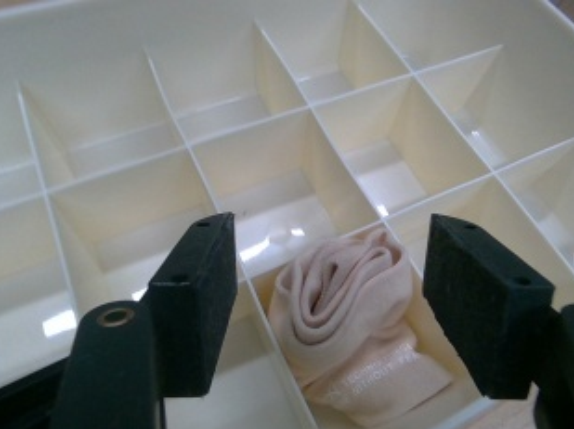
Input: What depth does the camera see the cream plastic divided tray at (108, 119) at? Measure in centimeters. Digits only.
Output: 21.3
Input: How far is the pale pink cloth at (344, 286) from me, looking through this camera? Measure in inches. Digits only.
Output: 5.2
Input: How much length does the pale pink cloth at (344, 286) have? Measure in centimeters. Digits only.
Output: 6.9
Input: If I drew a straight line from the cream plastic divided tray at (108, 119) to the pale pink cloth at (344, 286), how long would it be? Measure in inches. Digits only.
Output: 6.3
